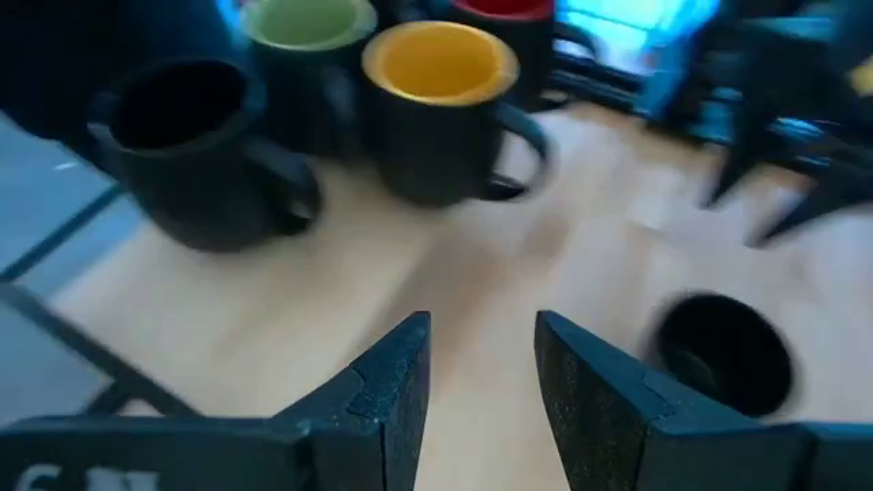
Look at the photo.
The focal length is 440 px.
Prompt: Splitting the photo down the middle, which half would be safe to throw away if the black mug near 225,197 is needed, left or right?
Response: right

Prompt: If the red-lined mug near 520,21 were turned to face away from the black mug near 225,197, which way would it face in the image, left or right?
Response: right

